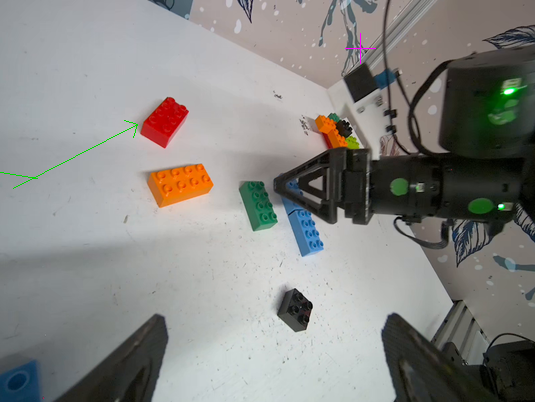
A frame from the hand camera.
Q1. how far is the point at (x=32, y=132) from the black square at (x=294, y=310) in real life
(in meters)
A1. Approx. 0.311 m

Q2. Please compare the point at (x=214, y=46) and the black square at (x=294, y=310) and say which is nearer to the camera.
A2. The black square at (x=294, y=310)

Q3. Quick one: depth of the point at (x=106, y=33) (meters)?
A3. Approx. 0.324 m

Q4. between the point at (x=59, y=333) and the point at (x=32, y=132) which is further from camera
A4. The point at (x=32, y=132)

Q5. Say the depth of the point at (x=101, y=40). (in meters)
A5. Approx. 0.312 m

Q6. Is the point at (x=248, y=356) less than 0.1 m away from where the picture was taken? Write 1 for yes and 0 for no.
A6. 0

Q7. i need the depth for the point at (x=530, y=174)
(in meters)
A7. Approx. 0.164 m

